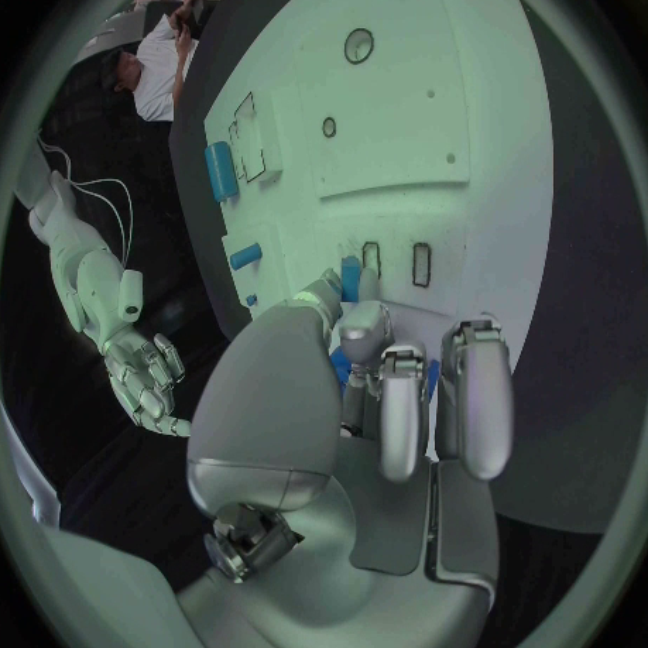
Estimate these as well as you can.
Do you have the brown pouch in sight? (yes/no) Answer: no
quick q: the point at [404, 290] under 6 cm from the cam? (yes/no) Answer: no
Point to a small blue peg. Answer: [352, 280]
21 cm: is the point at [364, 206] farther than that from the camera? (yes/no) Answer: no
